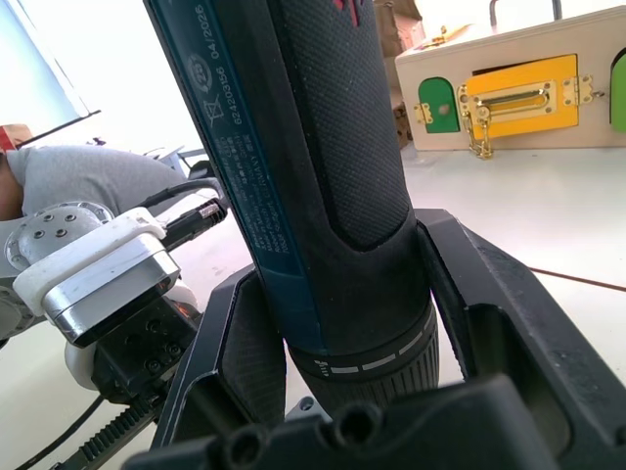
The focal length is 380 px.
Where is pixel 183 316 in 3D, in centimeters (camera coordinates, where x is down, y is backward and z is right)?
(3.9, -17.6, -6.1)

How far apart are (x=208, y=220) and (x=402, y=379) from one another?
104 millimetres

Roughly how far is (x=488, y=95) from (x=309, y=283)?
40.1cm

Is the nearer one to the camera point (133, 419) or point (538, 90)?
point (133, 419)

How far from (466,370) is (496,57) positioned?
41.1 centimetres

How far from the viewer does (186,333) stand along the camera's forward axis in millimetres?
174

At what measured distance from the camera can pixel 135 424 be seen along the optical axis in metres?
0.176

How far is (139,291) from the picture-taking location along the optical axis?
138mm

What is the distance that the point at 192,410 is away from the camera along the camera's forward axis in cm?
5.9

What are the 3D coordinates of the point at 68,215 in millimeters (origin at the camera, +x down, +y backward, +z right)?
(-9, -209, -136)

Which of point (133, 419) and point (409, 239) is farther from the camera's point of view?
point (133, 419)

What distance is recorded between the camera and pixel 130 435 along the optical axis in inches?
7.11

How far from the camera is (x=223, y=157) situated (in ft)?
0.208

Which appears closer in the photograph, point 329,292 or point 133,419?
point 329,292

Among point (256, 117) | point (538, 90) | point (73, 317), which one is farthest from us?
point (538, 90)

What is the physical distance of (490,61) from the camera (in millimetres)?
392

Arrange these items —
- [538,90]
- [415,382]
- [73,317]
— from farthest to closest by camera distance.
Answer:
[538,90] → [73,317] → [415,382]

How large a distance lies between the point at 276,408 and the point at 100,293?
0.092m

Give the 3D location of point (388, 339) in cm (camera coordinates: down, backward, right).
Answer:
(2.2, -7.8, 1.5)

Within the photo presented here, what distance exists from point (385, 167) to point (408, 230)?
0.57 inches

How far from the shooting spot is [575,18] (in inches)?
12.96

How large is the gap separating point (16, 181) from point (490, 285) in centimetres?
99.7

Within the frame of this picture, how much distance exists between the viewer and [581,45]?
336 millimetres
